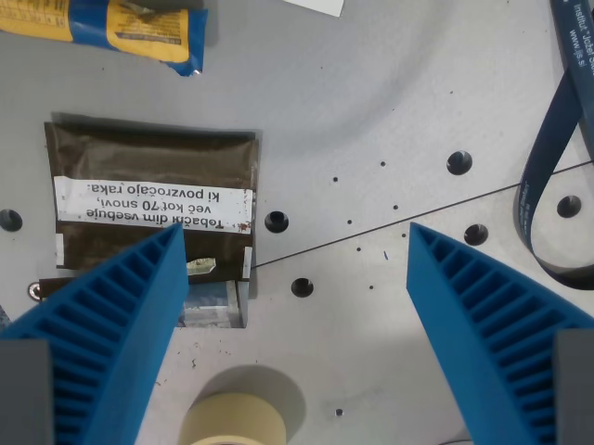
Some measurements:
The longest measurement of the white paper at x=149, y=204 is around 6 inches.
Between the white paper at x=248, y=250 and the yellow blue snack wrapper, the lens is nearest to the yellow blue snack wrapper.
